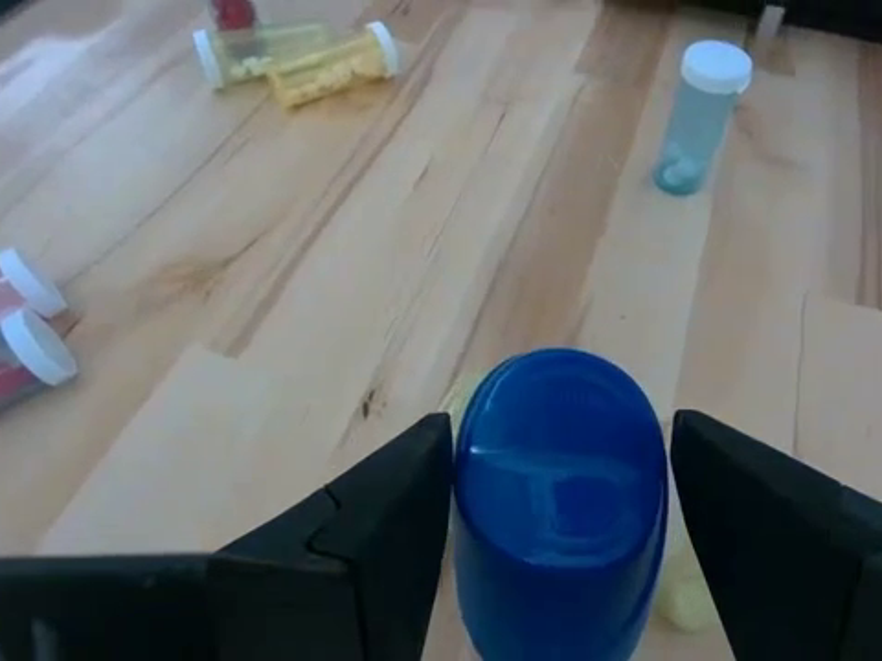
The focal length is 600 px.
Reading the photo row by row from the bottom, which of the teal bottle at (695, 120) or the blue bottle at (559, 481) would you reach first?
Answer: the blue bottle
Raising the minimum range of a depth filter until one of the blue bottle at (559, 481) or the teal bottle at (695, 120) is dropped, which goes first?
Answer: the blue bottle
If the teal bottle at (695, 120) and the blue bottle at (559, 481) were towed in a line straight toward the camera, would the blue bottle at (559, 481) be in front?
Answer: yes
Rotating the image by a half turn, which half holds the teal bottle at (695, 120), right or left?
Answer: left
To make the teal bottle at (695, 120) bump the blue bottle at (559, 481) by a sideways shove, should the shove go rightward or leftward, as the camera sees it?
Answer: leftward
